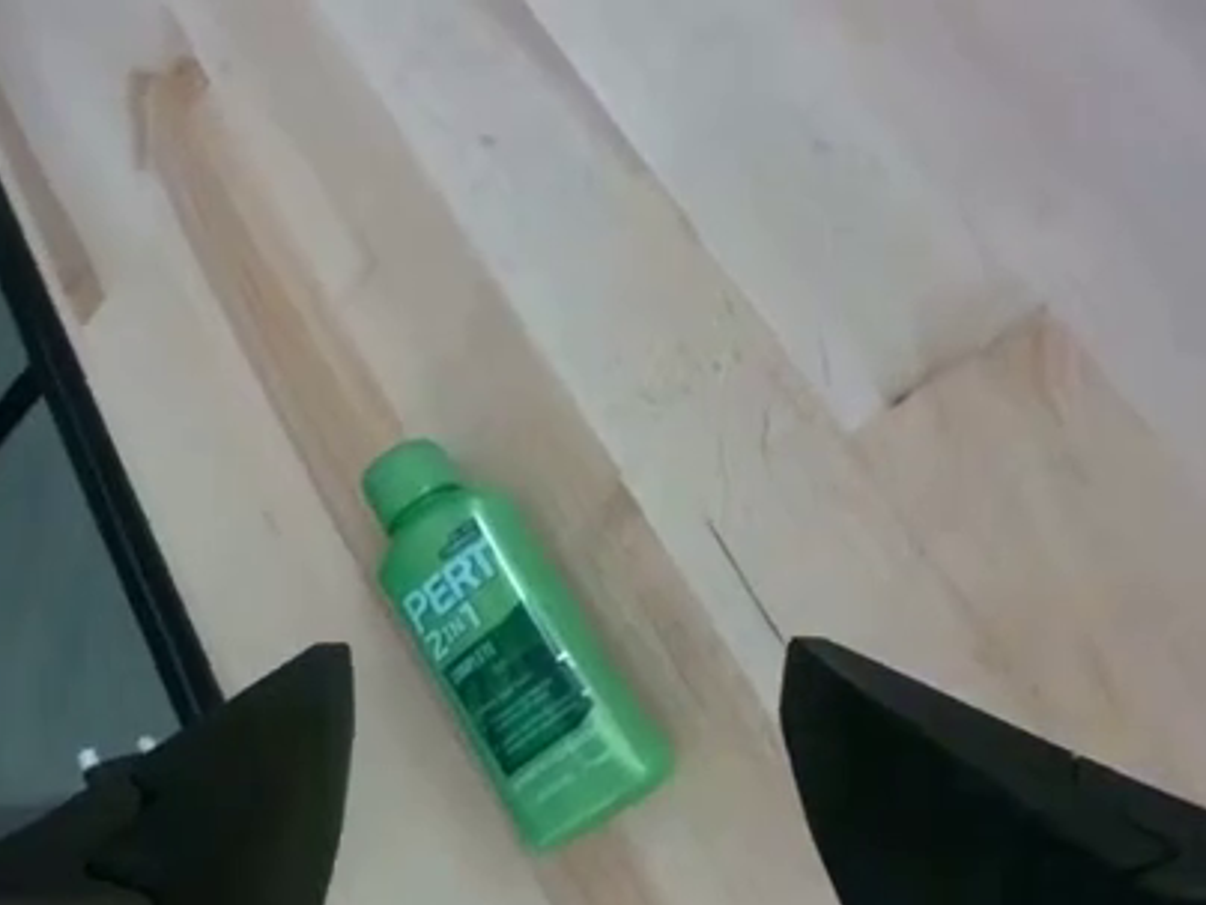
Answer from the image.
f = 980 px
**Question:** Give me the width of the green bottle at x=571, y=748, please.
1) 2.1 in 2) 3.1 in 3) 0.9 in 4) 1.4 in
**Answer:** 4

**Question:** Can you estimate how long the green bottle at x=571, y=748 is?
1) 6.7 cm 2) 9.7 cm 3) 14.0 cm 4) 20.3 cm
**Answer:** 2

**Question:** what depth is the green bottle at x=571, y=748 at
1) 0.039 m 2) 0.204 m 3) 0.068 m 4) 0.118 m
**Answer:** 2

